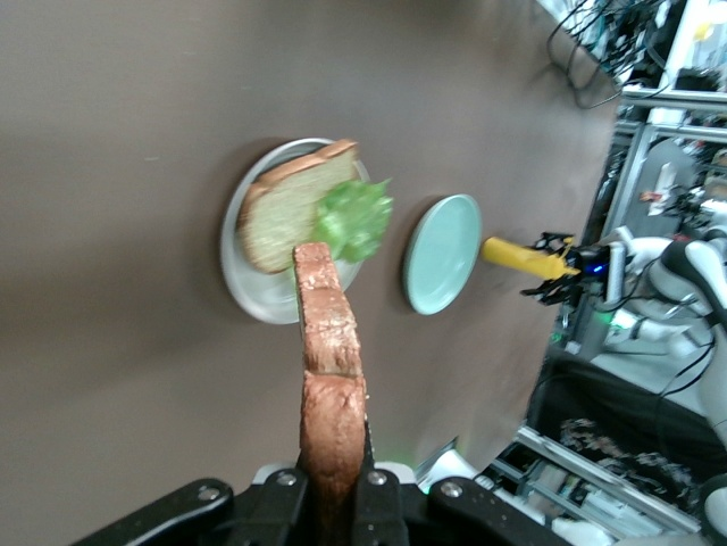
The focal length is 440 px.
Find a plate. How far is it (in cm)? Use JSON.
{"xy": [443, 250], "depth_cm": 74.6}
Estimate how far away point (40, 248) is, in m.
0.311
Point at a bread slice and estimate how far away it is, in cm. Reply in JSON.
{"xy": [276, 218], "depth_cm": 42.2}
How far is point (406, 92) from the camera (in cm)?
55.6
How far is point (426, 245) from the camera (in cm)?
69.9
